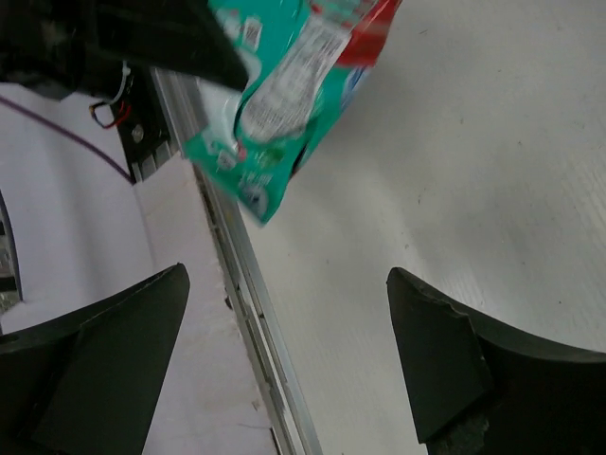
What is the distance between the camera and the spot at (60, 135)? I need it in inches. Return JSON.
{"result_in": 22.3}
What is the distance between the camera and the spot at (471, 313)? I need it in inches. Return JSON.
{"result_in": 3.8}
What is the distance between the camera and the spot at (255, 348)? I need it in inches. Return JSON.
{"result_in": 13.7}
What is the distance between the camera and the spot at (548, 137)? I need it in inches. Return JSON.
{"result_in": 8.3}
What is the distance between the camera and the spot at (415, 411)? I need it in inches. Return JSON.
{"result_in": 4.6}
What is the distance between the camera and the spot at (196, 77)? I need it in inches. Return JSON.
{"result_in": 8.1}
